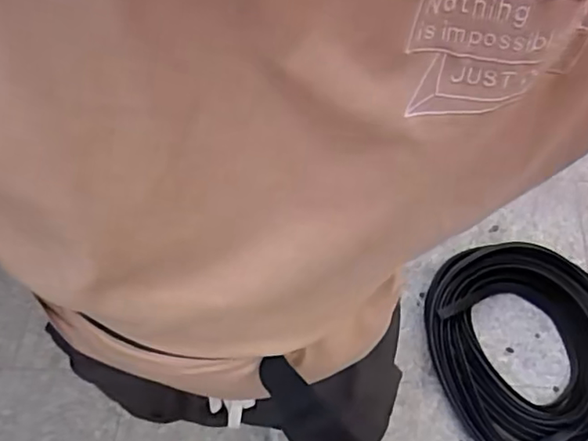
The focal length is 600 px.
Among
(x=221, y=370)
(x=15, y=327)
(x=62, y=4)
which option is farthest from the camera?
(x=15, y=327)

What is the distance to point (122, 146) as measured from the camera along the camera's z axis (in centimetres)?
27.1

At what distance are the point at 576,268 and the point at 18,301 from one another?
1.526 m

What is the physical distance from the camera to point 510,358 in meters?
1.427

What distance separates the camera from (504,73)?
0.260 meters

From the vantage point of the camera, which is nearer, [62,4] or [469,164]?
[62,4]

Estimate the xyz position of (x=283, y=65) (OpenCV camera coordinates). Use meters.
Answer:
(-0.004, -0.065, 0.254)

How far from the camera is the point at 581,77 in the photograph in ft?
0.927

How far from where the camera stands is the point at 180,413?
0.694 meters

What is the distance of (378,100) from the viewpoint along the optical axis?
26.9 centimetres

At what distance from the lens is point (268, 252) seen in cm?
33.4

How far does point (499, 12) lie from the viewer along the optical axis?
9.63 inches

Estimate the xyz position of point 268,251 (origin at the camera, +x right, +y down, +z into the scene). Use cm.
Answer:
(-1.3, 1.8, 33.4)

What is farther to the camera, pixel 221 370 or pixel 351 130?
pixel 221 370

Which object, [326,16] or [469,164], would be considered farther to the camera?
[469,164]

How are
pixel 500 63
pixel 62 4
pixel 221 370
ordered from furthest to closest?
pixel 221 370
pixel 500 63
pixel 62 4

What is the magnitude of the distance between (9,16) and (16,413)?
1.519m

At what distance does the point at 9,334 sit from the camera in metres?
1.659

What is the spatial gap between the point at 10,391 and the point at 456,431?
1.121m

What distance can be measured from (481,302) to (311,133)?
134.2cm

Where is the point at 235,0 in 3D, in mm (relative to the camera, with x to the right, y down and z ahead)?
(-22, -84, 234)

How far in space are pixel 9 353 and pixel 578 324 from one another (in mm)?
1483

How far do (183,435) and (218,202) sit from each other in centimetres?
128.7
